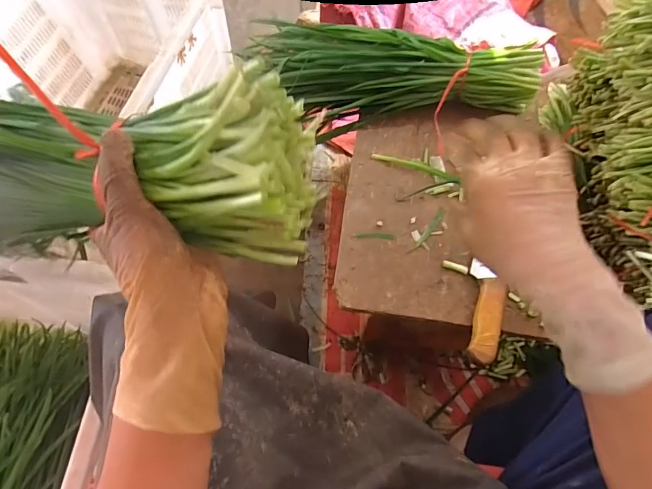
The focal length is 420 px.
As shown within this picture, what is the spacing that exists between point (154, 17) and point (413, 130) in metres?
0.766

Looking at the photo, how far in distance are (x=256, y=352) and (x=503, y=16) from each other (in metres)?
1.024

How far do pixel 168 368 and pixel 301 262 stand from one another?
0.716m

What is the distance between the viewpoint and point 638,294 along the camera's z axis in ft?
2.117

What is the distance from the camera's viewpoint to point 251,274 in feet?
3.085

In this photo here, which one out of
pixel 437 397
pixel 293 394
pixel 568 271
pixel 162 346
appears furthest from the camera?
pixel 437 397

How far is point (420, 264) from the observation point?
0.583 metres

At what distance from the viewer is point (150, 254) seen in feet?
0.796

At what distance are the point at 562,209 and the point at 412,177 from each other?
374mm

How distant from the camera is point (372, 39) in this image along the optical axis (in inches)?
26.73

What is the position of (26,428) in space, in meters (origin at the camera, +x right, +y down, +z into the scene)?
(-0.468, 0.288, 0.656)

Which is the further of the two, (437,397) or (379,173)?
(437,397)

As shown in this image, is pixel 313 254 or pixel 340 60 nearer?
pixel 340 60

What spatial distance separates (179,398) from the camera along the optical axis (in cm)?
23.4

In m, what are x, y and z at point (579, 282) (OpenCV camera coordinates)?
(0.159, 0.024, 0.263)

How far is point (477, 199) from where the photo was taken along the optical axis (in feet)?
1.014

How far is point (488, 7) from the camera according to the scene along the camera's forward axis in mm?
1030

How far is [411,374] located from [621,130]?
0.566 metres

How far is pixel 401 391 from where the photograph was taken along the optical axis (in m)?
0.843

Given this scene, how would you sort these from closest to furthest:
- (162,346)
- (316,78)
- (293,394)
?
(162,346)
(293,394)
(316,78)

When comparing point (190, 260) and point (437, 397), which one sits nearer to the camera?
point (190, 260)

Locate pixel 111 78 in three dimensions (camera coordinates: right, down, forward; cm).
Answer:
(-62.5, -48.3, 122.0)

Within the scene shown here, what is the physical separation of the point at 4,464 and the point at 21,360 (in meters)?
0.166
